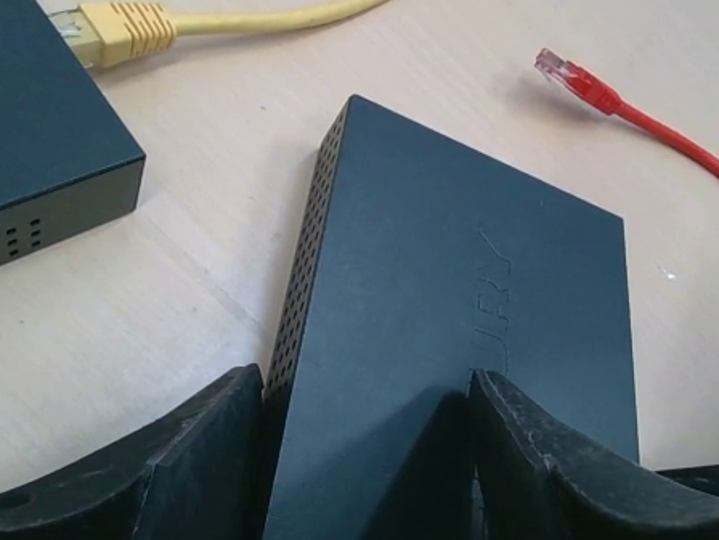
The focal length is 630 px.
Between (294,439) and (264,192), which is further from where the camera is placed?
(264,192)

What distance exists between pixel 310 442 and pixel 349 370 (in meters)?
0.019

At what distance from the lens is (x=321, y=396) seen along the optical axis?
0.132m

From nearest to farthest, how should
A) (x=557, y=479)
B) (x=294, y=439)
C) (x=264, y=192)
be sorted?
(x=557, y=479) < (x=294, y=439) < (x=264, y=192)

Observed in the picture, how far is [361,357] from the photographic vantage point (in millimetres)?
141

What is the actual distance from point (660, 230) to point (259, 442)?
193 millimetres

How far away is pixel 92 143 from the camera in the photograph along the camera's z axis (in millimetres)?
139

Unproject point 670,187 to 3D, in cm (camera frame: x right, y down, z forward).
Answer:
(13.5, -3.6, 26.9)

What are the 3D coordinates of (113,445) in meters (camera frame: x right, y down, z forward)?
(-0.038, 0.027, 0.097)

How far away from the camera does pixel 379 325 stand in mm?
146

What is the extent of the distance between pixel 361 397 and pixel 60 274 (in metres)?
0.076

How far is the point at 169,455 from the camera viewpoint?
0.300 feet

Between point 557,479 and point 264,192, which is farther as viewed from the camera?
point 264,192

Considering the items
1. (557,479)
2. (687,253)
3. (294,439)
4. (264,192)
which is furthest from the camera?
(687,253)

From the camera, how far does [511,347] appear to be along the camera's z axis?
16.0cm

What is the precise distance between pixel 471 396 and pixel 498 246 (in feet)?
0.153

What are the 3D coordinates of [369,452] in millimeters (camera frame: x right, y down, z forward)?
(2, 39, 131)

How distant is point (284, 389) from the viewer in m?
0.135

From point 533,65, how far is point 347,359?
0.180m

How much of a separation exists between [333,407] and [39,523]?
77 mm

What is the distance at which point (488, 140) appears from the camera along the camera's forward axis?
0.231 m

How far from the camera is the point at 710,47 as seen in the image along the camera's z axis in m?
0.343

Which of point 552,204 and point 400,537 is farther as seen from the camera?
point 552,204
